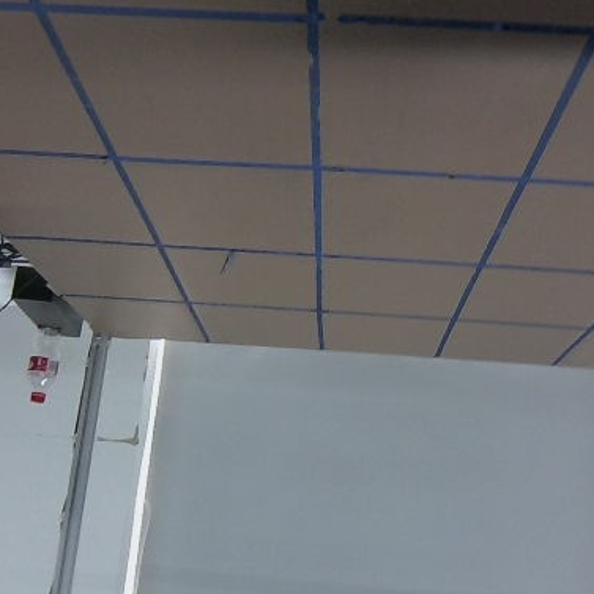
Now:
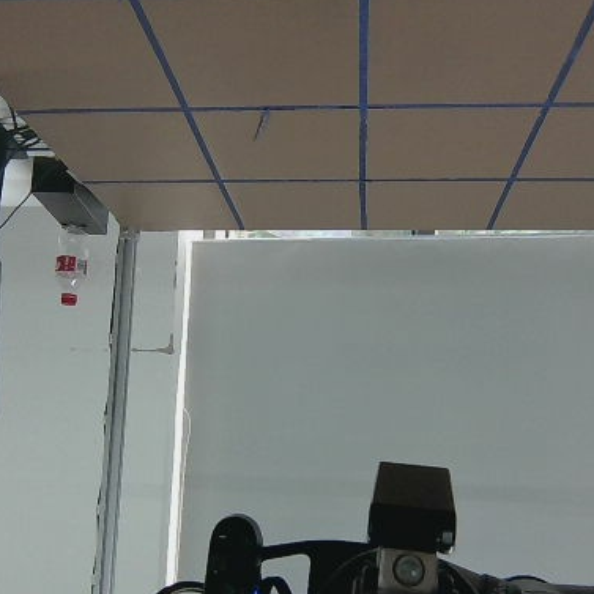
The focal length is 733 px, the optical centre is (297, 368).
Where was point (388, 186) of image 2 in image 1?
[343, 317]
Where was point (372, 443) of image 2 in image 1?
[327, 545]
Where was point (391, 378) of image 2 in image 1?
[349, 482]
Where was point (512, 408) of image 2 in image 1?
[464, 519]
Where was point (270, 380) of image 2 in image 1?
[230, 477]
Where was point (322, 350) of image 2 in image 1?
[283, 450]
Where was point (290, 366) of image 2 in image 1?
[251, 464]
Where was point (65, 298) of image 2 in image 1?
[34, 396]
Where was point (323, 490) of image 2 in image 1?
[276, 591]
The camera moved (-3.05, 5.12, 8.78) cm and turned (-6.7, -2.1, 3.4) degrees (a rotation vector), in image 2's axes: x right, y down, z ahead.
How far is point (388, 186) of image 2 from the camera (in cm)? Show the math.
Match in image 1: (343, 317)
Lens distortion: small
Corrected for the turn = (343, 317) rotated by (6.7, 2.1, -3.4) degrees = (365, 226)
Disparity in y = 226 - 186 = 40 px
Pixels from centre = 226 - 368 = -142 px
Depth = (focal length * move down - pixels from centre * move ahead) / disparity = (733 * 5.12 - (-142) * 8.78) / 40 = (3752.96 - (-1246.76)) / 40 = 4999.72 / 40 = 125.0 cm
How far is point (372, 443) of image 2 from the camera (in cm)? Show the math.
Match in image 1: (327, 545)
Lens distortion: small
Corrected for the turn = (327, 545) rotated by (6.7, 2.1, -3.4) degrees = (361, 454)
Disparity in x = 361 - 372 = -11 px
Pixels from centre = 361 - 297 = 64 px
Depth = (focal length * move right - pixels from centre * move ahead) / disparity = (733 * (-3.05) - 64 * 8.78) / (-11) = (-2235.65 - 561.92) / (-11) = -2797.57 / (-11) = 254.3 cm
